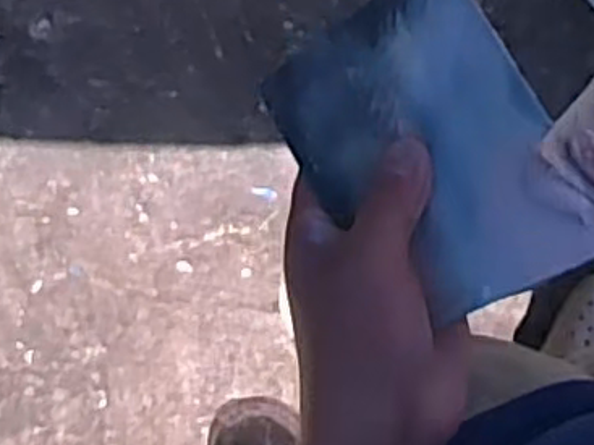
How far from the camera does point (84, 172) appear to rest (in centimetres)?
163.3

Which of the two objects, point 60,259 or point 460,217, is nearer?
point 460,217

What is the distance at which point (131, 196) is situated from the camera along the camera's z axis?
1597mm

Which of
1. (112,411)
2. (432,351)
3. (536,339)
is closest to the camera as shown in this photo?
(432,351)

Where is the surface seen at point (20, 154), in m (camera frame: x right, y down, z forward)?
(-0.457, -0.112, 1.663)

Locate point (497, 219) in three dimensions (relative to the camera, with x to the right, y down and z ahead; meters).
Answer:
(0.078, -0.001, 0.388)

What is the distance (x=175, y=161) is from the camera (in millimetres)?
1602

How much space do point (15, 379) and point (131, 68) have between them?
1.755ft

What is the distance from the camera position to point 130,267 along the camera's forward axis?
5.194 ft

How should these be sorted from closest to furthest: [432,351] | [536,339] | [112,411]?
1. [432,351]
2. [536,339]
3. [112,411]

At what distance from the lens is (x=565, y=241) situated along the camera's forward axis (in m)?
0.377

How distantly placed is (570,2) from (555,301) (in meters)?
0.456

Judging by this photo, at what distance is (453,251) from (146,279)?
122.6 centimetres

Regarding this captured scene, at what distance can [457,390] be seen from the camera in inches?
15.74

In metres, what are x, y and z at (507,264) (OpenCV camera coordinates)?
(0.082, 0.016, 0.386)

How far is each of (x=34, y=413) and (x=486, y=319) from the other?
28.76 inches

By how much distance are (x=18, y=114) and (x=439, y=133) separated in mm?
1366

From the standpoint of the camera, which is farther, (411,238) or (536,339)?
(536,339)

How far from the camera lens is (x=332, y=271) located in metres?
0.383

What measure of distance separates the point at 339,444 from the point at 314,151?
0.403 ft

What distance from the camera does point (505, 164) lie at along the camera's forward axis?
1.286 feet

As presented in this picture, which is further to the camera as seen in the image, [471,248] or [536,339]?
[536,339]

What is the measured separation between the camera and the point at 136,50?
162.4 centimetres
